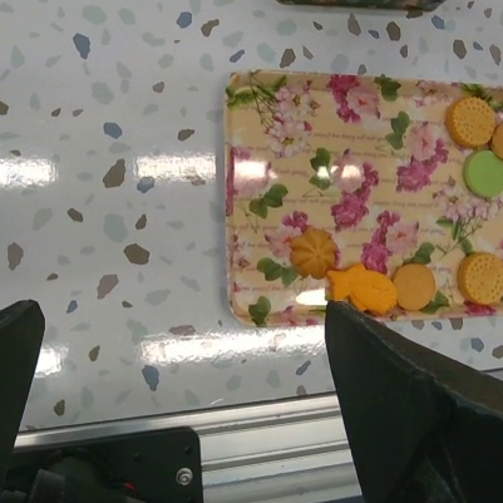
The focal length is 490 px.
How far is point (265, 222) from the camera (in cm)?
41.4
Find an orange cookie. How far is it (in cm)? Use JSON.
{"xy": [469, 117], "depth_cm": 44.7}
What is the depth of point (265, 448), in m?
0.405
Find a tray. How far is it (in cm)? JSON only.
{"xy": [353, 156], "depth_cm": 43.2}
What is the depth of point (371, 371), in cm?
10.9
